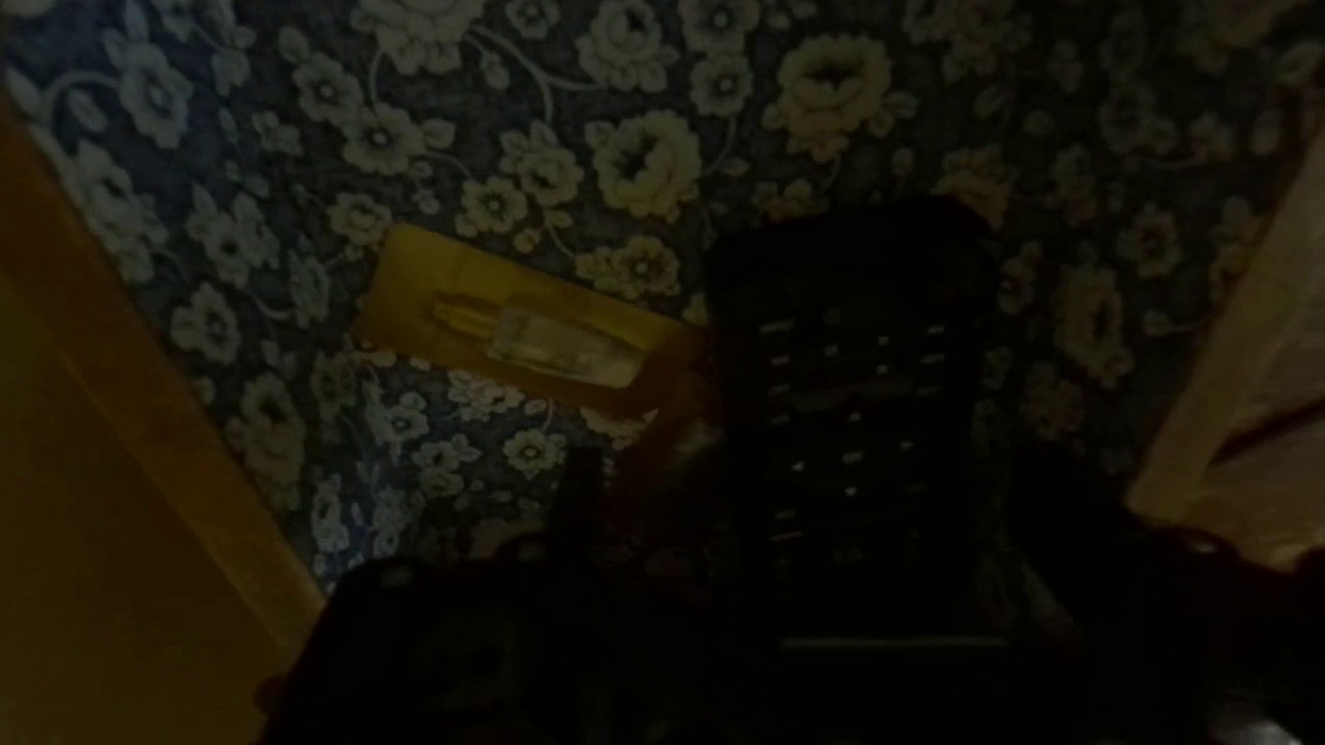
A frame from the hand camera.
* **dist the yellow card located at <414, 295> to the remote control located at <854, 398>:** 9.3 centimeters
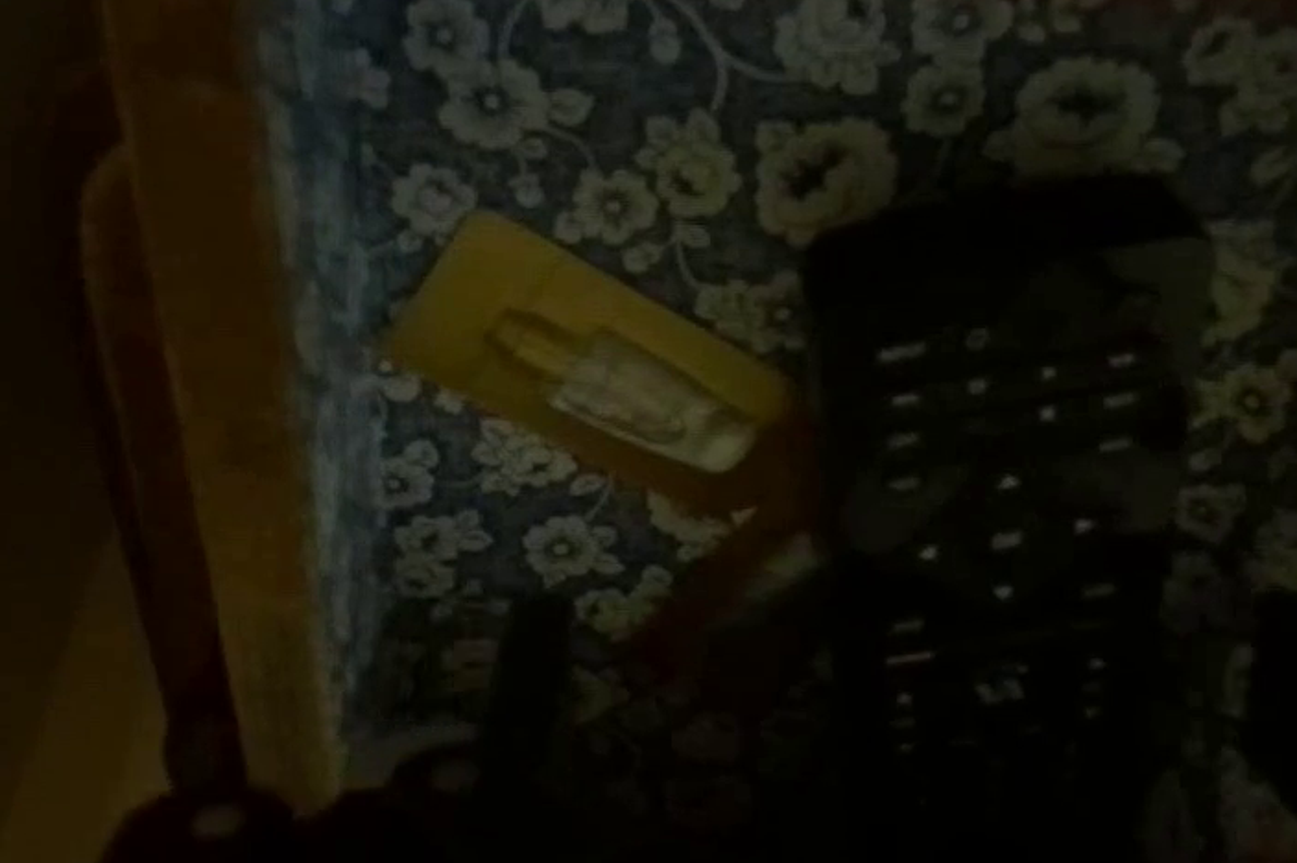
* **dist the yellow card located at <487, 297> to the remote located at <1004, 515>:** 8.4 centimeters
